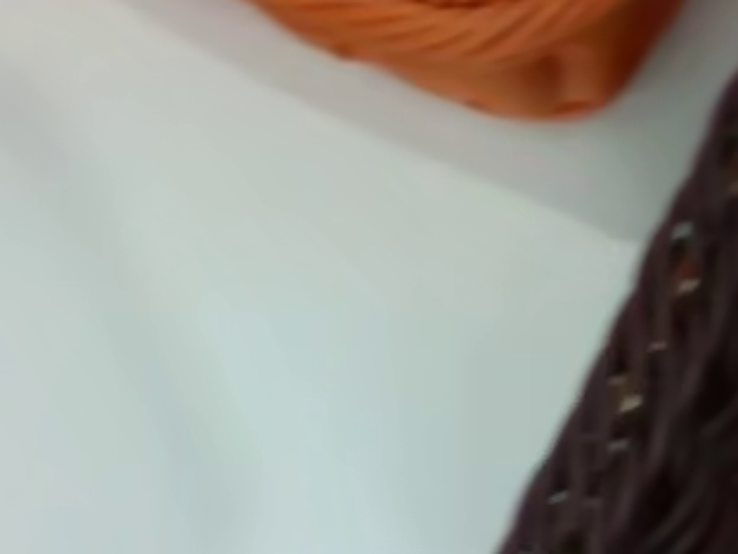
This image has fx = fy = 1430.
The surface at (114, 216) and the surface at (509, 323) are 10.5 centimetres apart.
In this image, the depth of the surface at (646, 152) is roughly 33.0 centimetres.
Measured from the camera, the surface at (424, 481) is 30.7 centimetres away.
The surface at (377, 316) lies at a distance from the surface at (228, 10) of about 10.1 centimetres.
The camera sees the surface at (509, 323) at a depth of 31.9 centimetres.
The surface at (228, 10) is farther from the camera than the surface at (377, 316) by 5.0 centimetres.
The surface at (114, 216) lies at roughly 35.8 centimetres from the camera.
